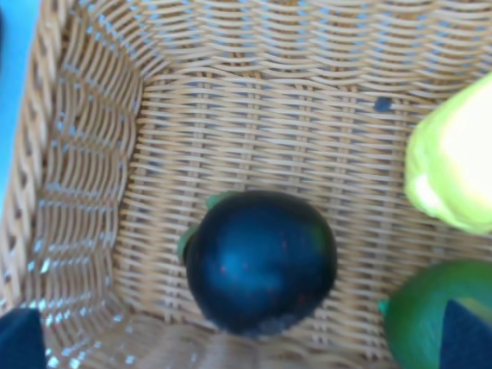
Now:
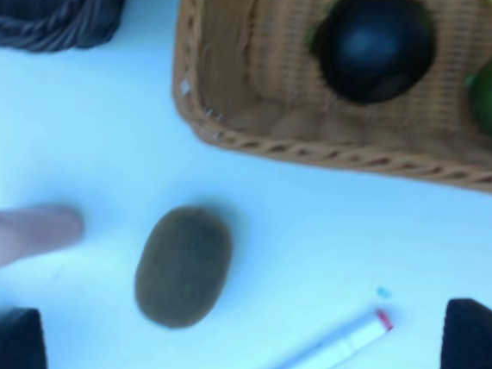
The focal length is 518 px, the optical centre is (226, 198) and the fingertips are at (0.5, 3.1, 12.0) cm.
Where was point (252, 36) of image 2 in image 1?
[122, 232]
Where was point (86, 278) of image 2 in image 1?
out of view
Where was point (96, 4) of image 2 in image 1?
out of view
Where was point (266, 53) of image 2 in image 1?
[139, 253]
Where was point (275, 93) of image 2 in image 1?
[150, 304]
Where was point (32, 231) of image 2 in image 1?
out of view
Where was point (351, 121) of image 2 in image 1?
[241, 347]
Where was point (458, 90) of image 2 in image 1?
[375, 304]
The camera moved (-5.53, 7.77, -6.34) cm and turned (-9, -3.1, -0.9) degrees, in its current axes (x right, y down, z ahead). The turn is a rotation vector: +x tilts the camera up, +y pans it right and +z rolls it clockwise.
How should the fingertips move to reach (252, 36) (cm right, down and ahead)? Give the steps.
In image 1: (122, 232)
Lens distortion: small
With the camera's turn undone = (122, 232) rotated by (9, 3.1, 0.9) degrees = (151, 149)
Shift in y = 149 − 36 = 113 px
Pixels from centre = 149 − 198 = -49 px
Depth = (focal length × move down − pixels from centre × move ahead) ÷ shift = (518 × 7.77 − (-49) × (-6.34)) ÷ 113 = (4024.86 − 310.66) ÷ 113 = 3714.2 ÷ 113 = 32.9 cm
Right of the camera = (x − centre x) × depth ÷ focal length = (252 − 226) × 32.9 ÷ 518 = 1.7 cm
Down from the camera = (y − centre y) × depth ÷ focal length = (36 − 198) × 32.9 ÷ 518 = -10.3 cm
From the fingertips = (right, down, depth) − fingertips = (1.7, -10.3, 32.9) − (0.5, 3.1, 12.0) = (1.2, -13.4, 20.9) cm
Is that point where the fingertips would close? no
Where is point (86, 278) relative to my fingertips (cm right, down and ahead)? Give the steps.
In image 1: out of view, so can't triangulate
Depth ≈ 35.3 cm
Right of the camera = (x − centre x) × depth ÷ focal length = (86 − 226) × 35.3 ÷ 518 = -9.5 cm
Down from the camera = (y − centre y) × depth ÷ focal length = (278 − 198) × 35.3 ÷ 518 = 5.5 cm
From the fingertips = (right, down, depth) − fingertips = (-9.5, 5.5, 35.3) − (0.5, 3.1, 12.0) = (-10.0, 2.4, 23.3) cm
Is that point where the fingertips would close? no
